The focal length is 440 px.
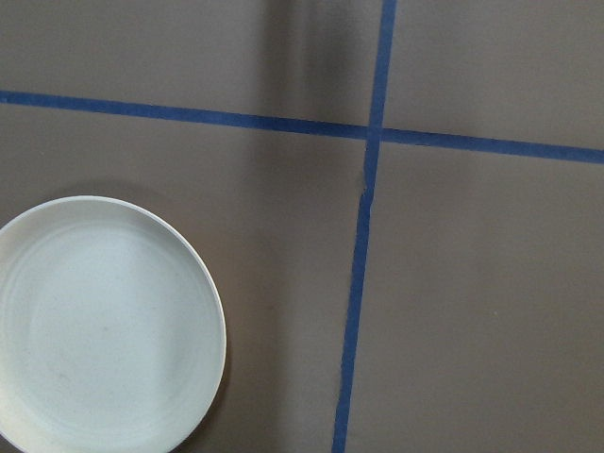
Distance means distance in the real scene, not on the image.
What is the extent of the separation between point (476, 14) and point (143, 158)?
269 mm

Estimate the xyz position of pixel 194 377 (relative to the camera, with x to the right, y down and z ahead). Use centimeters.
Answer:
(-8.2, 11.5, 32.9)

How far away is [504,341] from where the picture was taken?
323 mm

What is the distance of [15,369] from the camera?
0.33 m

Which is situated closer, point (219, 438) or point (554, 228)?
point (554, 228)

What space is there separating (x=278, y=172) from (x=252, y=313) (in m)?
0.11

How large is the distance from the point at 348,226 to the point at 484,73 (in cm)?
14.8

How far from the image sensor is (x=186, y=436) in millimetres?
322

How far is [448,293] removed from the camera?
0.32 m

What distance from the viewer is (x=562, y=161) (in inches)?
12.43

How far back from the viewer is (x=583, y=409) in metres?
0.32

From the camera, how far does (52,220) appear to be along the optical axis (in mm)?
322

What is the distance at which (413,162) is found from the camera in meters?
0.32

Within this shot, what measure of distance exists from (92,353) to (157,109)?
0.20 m

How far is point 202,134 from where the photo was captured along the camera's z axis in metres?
0.33

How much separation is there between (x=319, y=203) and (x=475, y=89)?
0.14 m

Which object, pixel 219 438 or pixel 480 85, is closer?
pixel 480 85

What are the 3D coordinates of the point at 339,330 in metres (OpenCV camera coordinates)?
(0.027, 0.080, 0.330)

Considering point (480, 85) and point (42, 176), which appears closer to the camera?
point (480, 85)

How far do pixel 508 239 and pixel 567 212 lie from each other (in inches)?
1.82

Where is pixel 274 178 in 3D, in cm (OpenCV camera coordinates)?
(-2.2, -3.5, 32.9)
